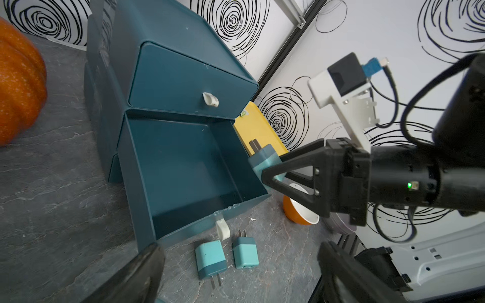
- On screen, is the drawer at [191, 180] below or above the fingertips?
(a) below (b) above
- b
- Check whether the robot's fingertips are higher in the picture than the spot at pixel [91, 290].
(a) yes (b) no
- a
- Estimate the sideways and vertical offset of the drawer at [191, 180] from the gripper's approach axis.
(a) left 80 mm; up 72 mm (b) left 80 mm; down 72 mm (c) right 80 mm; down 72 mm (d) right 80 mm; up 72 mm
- b
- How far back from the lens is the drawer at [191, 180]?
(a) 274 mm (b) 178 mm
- a
